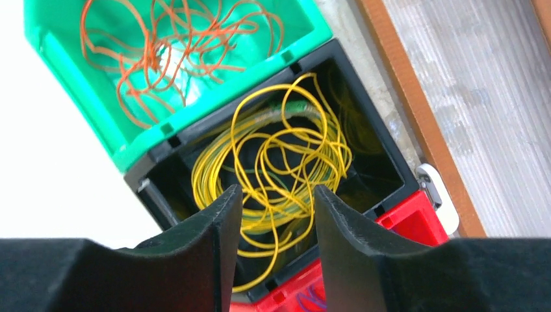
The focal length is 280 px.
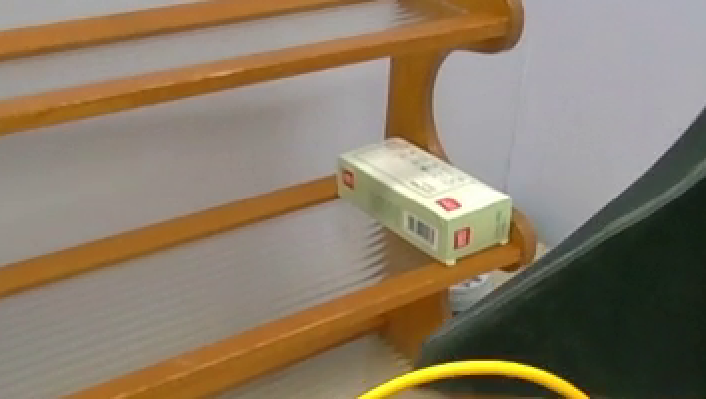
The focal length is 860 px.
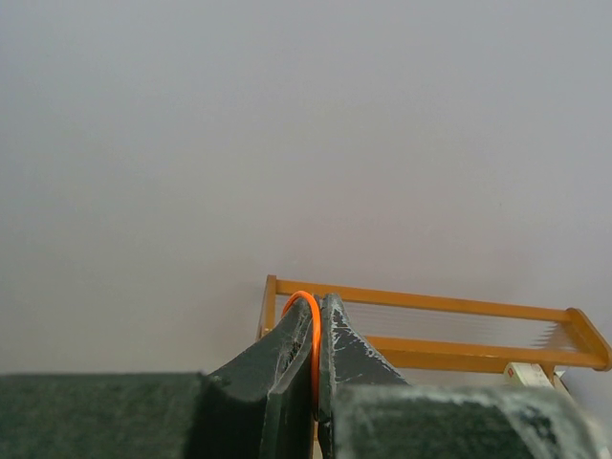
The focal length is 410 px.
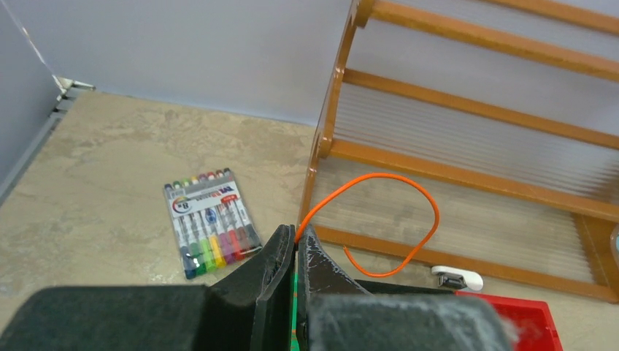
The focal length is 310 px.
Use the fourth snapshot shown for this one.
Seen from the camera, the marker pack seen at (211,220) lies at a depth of 42 centimeters.
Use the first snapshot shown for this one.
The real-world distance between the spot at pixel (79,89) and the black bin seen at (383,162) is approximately 22 centimeters.
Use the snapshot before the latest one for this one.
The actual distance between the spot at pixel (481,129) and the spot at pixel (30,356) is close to 74 centimeters.
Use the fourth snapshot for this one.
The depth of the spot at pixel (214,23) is 42 centimeters.
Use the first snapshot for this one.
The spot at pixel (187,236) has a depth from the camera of 8 centimeters.
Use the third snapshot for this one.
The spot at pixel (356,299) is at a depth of 57 centimeters.
